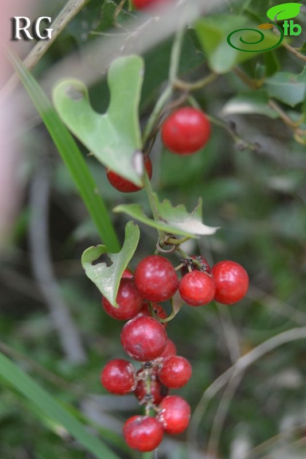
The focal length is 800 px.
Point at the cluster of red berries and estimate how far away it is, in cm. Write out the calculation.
Pixel: (158, 342)
Endpoints: (130, 446), (185, 258)
Size in pixels = √((185 − 130)² + (446 − 258)²) = 196 px
Physical size ≈ 7.3 cm
Distance = focal length × physical size / size in pixels = 800 × 7.3 / 196 = 29.8 cm
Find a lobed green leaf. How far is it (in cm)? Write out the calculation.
Pixel: (109, 124)
Endpoints: (112, 62), (134, 183)
Size in pixels = √((134 − 112)² + (183 − 62)²) = 123 px
Physical size ≈ 3.8 cm
Distance = focal length × physical size / size in pixels = 800 × 3.8 / 123 = 24.7 cm
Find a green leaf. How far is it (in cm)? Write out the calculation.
Pixel: (69, 155)
Endpoints: (11, 54), (117, 248)
Size in pixels = √((117 − 11)² + (248 − 54)²) = 221 px
Physical size ≈ 9.5 cm
Distance = focal length × physical size / size in pixels = 800 × 9.5 / 221 = 34.4 cm
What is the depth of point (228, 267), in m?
0.298
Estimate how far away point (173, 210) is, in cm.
27.1
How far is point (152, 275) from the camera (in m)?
0.278
